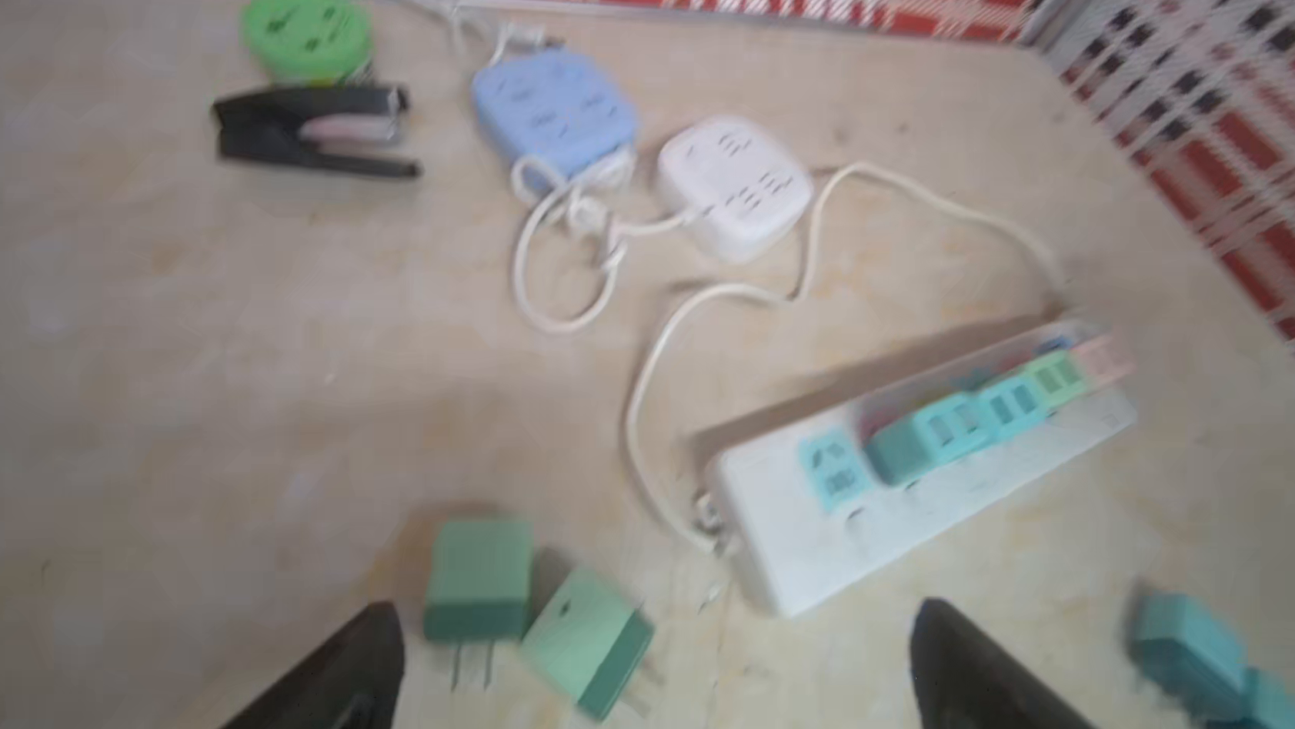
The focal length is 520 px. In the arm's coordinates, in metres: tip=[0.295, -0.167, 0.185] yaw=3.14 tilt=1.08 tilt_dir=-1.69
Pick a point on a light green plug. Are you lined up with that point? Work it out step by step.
Light green plug: at (585, 637)
Where the gripper would land if it went straight down: (573, 683)
Error right in the image ≈ 0.004 m
Error up in the image ≈ 0.016 m
Image right, in the arm's axes = (cos(yaw), sin(yaw)) = (cos(3.14), sin(3.14)) = (-1.000, 0.002)
Image up, in the arm's axes = (-sin(yaw), cos(yaw)) = (-0.002, -1.000)
Move = error right × image right + error up × image up = 0.004 × (-1.000, 0.002) + 0.016 × (-0.002, -1.000) = (-0.004, -0.016) m
New position = tip + move = (0.295, -0.167) + (-0.004, -0.016) = (0.291, -0.183) m
Distance to move = √((-0.004)² + (-0.016)²) = 0.016 m
Lined up (within 0.02 m)? 0.016 < 0.02, so yes
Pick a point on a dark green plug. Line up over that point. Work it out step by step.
Dark green plug: at (478, 576)
Where the gripper would land if it went straight down: (573, 683)
Error right in the image ≈ -0.043 m
Error up in the image ≈ 0.036 m
Image right, in the arm's axes = (cos(yaw), sin(yaw)) = (cos(3.14), sin(3.14)) = (-1.000, 0.002)
Image up, in the arm's axes = (-sin(yaw), cos(yaw)) = (-0.002, -1.000)
Move = error right × image right + error up × image up = -0.043 × (-1.000, 0.002) + 0.036 × (-0.002, -1.000) = (0.043, -0.036) m
New position = tip + move = (0.295, -0.167) + (0.043, -0.036) = (0.338, -0.203) m
Distance to move = √(0.043² + (-0.036)²) = 0.056 m
Lined up already (within 0.02 m)? 0.056 ≥ 0.02, so no
